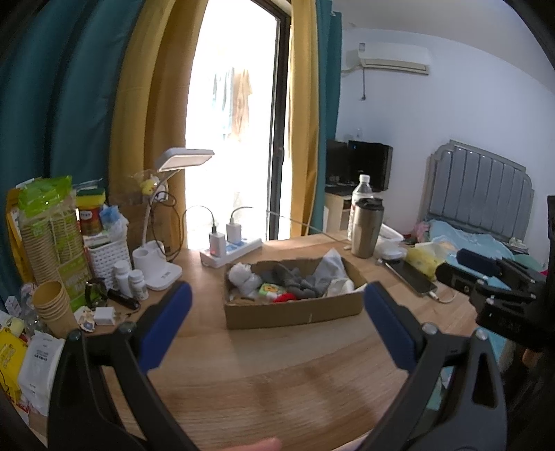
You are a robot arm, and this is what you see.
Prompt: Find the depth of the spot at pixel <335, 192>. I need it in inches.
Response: The spot at pixel <335, 192> sits about 60.8 in away.

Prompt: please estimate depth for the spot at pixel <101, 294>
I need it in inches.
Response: Estimated at 12.8 in.

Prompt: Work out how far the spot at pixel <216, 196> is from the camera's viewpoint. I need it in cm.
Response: It's roughly 180.1 cm from the lens.

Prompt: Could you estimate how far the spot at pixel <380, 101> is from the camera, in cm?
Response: The depth is 182.1 cm.

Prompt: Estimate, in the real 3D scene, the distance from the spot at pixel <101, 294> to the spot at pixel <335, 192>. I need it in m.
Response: Straight line: 1.524 m.

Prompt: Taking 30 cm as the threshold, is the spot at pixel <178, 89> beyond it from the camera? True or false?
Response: True.

